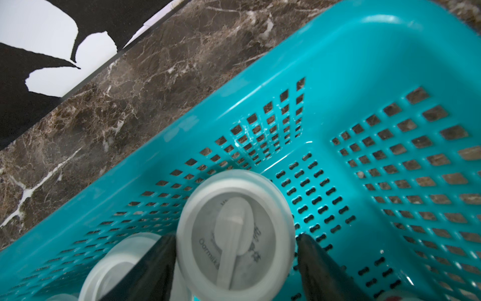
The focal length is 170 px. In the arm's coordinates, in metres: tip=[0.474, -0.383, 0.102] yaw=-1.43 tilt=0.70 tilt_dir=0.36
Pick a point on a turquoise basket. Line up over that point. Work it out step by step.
Turquoise basket: pixel (349, 115)
Where the gripper would land: (236, 241)
Error right in the image ≈ 0.078 m
Error up in the image ≈ 0.074 m
Image right, in the arm's axes = (cos(yaw), sin(yaw)) = (cos(-1.43), sin(-1.43)) = (0.140, -0.990)
Image up, in the arm's axes = (-sin(yaw), cos(yaw)) = (0.990, 0.140)
Move = error right · image right + error up · image up = 0.078 · (0.140, -0.990) + 0.074 · (0.990, 0.140) = (0.084, -0.067) m
Goal = tip + move = (0.474, -0.383) + (0.084, -0.067) = (0.558, -0.450) m
Distance to move = √(0.084² + (-0.067)²) = 0.107 m
Already lined up (within 0.02 m)? 0.107 ≥ 0.02, so no
